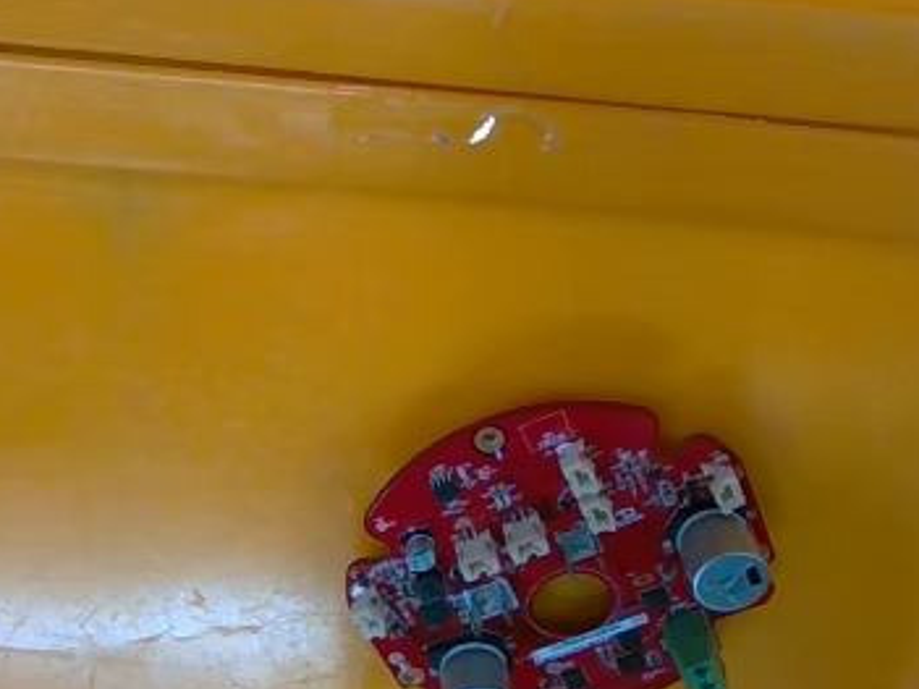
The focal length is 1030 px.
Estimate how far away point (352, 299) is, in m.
0.218
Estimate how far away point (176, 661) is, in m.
0.249
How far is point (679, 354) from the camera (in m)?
0.219
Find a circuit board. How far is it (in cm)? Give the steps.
Position in the image: (483, 527)
Edge pixels: (351, 612), (758, 510)
Span in the image = sqrt((758 - 351)**2 + (612 - 510)**2) = 420 px
Physical span ~ 9.2 cm
Distance from the camera = focal length * physical span / span in the image = 1030 * 9.2 / 420 = 22.6 cm
